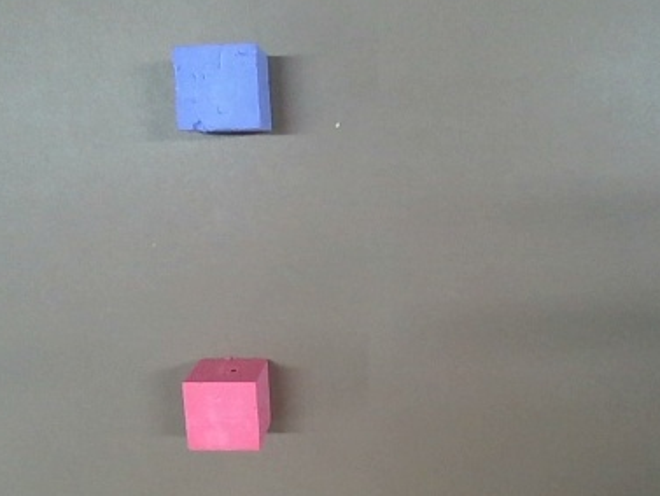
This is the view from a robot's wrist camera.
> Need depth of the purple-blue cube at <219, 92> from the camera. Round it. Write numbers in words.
twenty inches
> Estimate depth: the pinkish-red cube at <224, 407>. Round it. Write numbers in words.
twenty-one inches
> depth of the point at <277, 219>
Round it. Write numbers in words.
twenty-two inches
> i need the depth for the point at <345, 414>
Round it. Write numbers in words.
twenty-three inches
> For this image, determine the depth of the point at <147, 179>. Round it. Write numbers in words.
twenty-two inches
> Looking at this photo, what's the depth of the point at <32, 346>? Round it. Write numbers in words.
twenty-four inches
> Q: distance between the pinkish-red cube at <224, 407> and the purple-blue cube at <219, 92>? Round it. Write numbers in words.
nine inches
